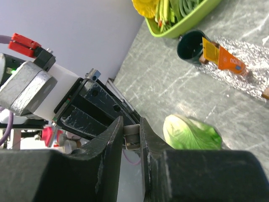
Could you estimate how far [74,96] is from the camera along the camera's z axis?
0.177 metres

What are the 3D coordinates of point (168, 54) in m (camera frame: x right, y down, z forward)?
(0.119, -0.174, 0.630)

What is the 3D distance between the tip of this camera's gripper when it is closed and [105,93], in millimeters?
56

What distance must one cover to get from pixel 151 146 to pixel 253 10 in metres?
0.537

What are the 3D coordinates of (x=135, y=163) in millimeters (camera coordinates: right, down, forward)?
(-8, 257, 668)

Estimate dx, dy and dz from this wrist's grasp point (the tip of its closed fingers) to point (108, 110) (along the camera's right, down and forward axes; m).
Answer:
(-0.028, -0.007, 0.041)

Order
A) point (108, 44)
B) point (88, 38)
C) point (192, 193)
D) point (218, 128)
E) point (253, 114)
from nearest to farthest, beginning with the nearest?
point (192, 193) < point (253, 114) < point (218, 128) < point (88, 38) < point (108, 44)

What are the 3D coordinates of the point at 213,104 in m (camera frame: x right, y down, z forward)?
(0.220, 0.013, 0.481)

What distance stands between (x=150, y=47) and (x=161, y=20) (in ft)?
0.426

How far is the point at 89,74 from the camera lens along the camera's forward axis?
0.636ft

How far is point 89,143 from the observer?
0.288 ft

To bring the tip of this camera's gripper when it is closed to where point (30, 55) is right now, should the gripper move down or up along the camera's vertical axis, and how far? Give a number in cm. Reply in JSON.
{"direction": "up", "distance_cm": 5.8}

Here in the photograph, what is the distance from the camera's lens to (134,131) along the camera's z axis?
0.137 meters

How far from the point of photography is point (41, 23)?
0.612 m

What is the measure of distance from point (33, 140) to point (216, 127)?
1.370 m

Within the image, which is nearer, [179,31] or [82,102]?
[82,102]

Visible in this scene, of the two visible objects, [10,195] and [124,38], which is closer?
[10,195]

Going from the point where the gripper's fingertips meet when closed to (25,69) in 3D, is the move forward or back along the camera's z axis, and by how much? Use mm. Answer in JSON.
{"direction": "back", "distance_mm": 18}

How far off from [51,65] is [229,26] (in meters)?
0.510

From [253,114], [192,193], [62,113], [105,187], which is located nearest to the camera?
[192,193]

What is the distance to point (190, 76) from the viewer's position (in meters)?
0.549

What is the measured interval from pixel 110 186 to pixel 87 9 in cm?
72.9

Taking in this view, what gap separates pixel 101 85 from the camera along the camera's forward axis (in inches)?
8.65

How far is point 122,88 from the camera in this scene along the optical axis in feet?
2.665

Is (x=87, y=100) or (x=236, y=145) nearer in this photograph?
(x=87, y=100)

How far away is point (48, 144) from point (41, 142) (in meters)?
0.074

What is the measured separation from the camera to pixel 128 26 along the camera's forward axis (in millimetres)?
780
